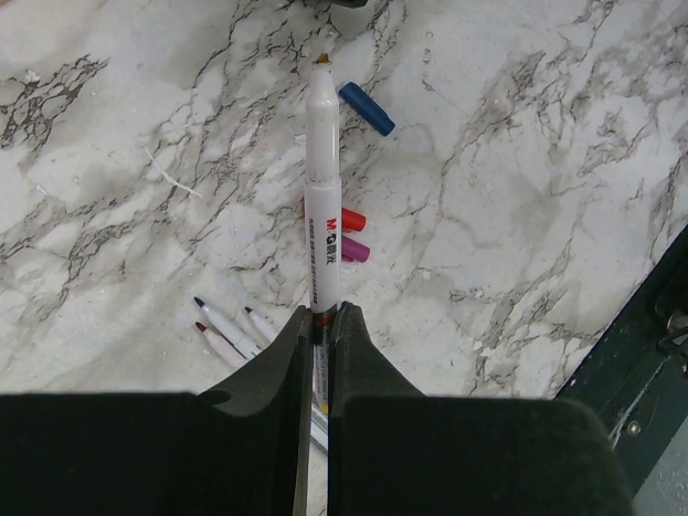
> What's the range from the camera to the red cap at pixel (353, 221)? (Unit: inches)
Roughly 10.8 inches
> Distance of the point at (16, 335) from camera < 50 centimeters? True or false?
True
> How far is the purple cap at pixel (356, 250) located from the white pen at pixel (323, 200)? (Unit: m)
Roughly 0.166 meters
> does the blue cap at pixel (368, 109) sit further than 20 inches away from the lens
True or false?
False
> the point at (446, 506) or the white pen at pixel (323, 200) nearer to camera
The point at (446, 506)
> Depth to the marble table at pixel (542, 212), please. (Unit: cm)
Roughly 33.3 centimeters
